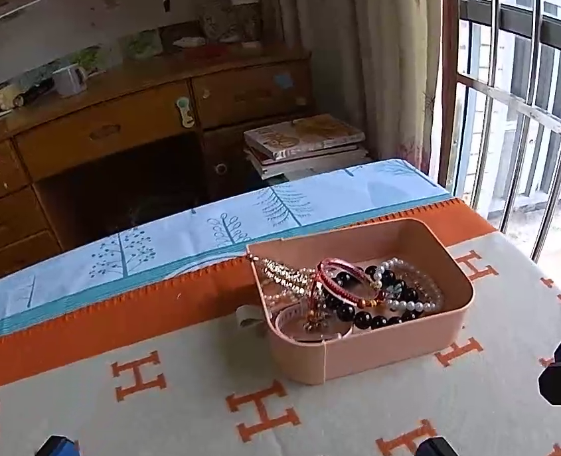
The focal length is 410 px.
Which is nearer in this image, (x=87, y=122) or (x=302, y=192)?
(x=302, y=192)

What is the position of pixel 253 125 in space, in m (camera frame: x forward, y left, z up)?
(1.154, 0.071, 0.299)

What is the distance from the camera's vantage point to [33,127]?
932mm

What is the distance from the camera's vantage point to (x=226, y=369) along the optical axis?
1.052ft

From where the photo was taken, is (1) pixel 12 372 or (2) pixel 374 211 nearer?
(1) pixel 12 372

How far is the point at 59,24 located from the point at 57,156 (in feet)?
2.17

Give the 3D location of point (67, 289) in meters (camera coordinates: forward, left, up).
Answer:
(0.431, 0.250, -0.063)

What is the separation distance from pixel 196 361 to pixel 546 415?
30.5cm

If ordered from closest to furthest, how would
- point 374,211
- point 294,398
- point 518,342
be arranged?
point 294,398, point 518,342, point 374,211

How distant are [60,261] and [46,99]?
37.13 inches

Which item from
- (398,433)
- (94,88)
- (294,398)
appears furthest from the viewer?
(94,88)

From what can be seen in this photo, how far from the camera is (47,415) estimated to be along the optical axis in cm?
28.7

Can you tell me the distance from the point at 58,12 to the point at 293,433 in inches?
62.54

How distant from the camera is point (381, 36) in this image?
0.75 metres

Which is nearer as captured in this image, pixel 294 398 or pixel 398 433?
pixel 398 433

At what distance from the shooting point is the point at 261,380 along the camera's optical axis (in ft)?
1.02

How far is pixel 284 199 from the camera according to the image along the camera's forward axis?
1.766ft

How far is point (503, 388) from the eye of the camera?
0.923ft

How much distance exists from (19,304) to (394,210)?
1.563 ft

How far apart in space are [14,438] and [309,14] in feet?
3.93

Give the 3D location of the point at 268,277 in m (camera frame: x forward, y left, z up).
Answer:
(0.361, 0.011, -0.044)

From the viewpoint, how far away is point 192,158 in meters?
1.51

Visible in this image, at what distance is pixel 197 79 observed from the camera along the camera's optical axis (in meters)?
1.03
